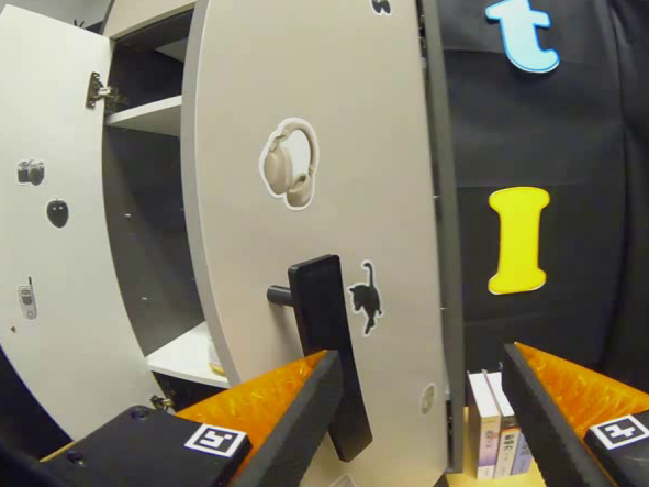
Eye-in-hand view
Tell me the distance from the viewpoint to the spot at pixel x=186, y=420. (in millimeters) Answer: ~89 millimeters
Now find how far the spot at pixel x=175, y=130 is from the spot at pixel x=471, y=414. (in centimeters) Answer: ~78.0 centimeters
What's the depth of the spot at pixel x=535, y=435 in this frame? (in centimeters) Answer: ~8.4 centimeters
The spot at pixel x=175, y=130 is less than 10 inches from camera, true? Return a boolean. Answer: False
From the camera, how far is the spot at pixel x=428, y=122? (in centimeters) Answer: ~31.8 centimeters
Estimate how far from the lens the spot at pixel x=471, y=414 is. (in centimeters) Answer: ~51.5 centimeters
